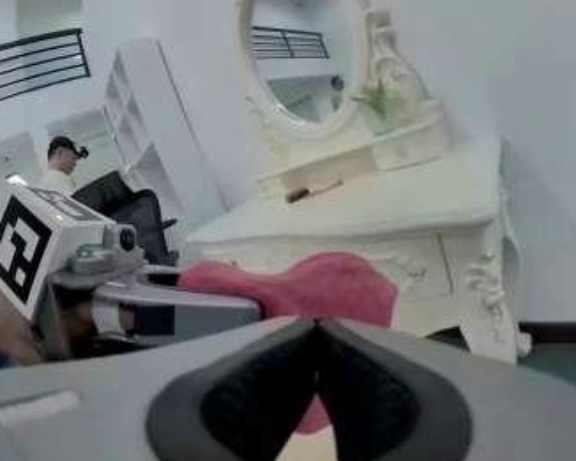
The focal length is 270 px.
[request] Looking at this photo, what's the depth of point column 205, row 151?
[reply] 159 centimeters.
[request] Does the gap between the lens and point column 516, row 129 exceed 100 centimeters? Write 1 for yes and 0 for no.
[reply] 0
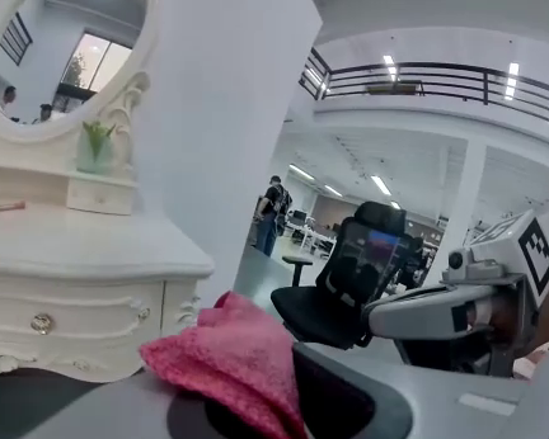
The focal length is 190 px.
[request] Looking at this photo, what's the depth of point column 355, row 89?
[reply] 324 centimeters.
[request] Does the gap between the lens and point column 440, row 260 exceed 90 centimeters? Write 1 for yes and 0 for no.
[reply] 1
